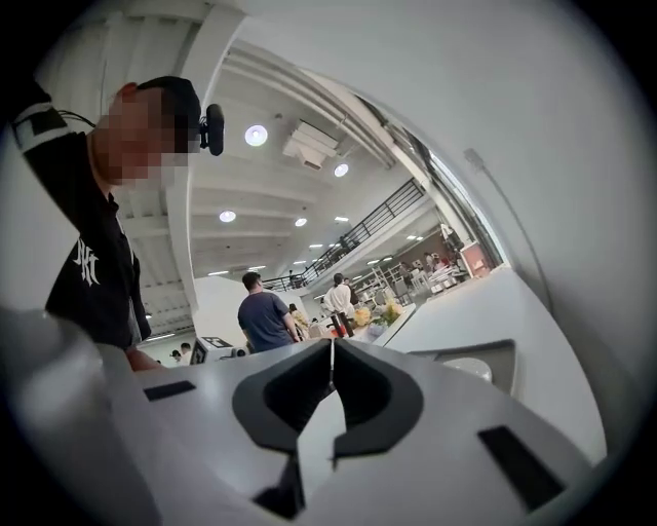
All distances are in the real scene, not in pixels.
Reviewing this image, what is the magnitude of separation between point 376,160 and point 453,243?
4.005 metres

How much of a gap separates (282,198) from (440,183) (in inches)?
189.68

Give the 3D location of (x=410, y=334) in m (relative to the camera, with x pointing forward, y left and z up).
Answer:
(0.622, -0.356, -0.322)

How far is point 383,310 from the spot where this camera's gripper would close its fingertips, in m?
1.030

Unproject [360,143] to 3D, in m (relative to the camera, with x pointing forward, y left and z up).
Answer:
(3.801, -0.857, 3.476)

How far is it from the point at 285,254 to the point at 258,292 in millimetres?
5844

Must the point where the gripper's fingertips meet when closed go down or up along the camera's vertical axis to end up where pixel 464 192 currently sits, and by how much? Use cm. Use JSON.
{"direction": "up", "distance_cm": 114.0}

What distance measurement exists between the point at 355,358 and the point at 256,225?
6383mm

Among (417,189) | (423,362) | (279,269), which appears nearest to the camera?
(423,362)

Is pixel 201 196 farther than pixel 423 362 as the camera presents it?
Yes

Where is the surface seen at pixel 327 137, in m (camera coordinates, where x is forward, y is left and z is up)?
(3.631, 0.091, 3.519)

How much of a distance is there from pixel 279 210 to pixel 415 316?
5.844 m

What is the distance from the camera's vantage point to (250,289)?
64.15 inches

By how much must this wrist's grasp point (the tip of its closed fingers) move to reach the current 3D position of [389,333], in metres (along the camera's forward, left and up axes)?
(0.636, -0.312, -0.314)

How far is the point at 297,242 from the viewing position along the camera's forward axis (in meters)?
7.031

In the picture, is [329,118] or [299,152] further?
[299,152]

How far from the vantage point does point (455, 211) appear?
128.49 inches

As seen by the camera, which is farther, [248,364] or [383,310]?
[383,310]

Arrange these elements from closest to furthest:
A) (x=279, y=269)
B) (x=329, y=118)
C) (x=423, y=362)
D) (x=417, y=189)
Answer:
(x=423, y=362) < (x=329, y=118) < (x=417, y=189) < (x=279, y=269)

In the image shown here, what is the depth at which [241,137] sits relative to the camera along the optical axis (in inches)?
109.12

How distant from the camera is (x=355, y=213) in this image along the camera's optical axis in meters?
5.849

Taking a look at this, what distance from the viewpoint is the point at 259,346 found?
4.527 feet

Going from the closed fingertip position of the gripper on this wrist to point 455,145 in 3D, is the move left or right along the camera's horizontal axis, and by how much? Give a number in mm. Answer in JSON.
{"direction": "right", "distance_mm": 589}

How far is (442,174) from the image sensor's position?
7.458 feet

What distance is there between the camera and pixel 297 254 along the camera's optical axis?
7.237 meters

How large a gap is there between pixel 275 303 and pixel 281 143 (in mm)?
4183

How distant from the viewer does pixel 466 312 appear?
0.480 meters
